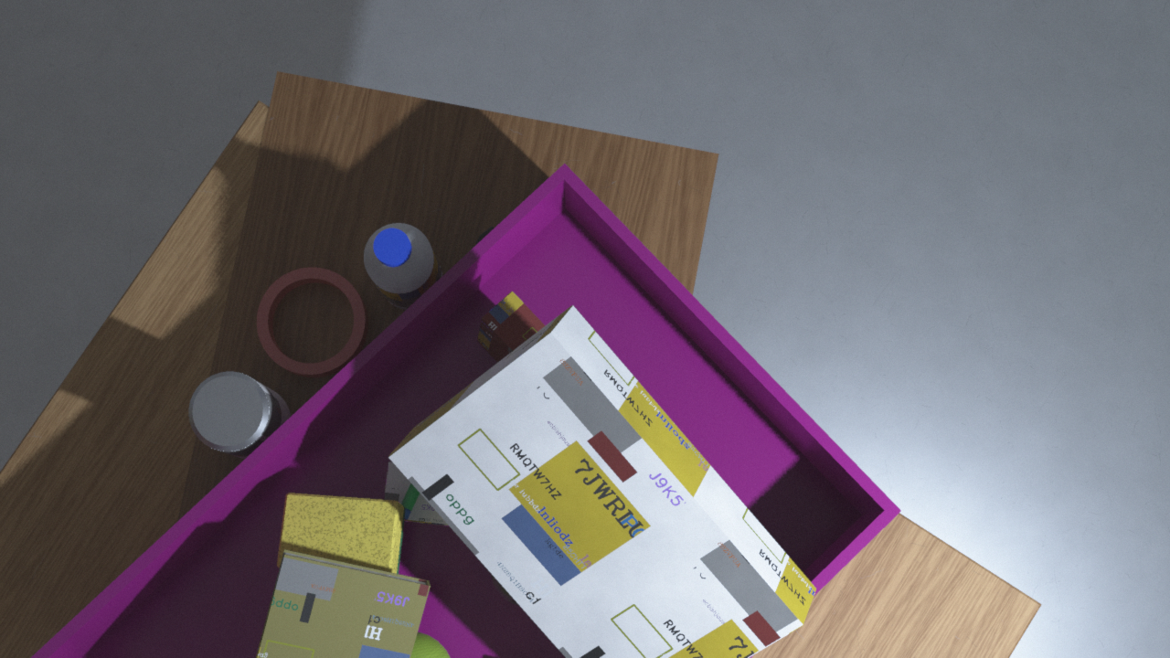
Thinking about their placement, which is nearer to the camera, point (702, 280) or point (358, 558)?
point (358, 558)

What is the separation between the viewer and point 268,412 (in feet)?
4.77

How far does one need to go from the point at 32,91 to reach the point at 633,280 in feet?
3.53

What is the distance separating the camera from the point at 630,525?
137.0 centimetres

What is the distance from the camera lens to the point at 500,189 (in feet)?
5.25

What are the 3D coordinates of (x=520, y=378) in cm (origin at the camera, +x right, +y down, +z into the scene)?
(-4.9, 3.8, 134.9)

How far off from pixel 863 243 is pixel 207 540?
1039mm

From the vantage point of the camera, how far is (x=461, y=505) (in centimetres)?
141.2

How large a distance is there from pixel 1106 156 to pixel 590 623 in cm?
118.9

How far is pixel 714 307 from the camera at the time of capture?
2258 millimetres

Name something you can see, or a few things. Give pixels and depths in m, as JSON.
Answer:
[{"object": "can", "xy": [236, 413], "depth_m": 1.450}]

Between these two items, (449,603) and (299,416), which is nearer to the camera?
(299,416)

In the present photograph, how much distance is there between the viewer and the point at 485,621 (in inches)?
60.80

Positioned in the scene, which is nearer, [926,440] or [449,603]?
[449,603]

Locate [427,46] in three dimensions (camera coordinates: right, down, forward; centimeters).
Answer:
(-20.6, -36.9, 230.5)

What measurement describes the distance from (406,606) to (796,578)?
313 millimetres

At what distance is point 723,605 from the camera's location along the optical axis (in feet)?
4.50

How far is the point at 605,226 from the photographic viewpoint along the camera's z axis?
1.49m
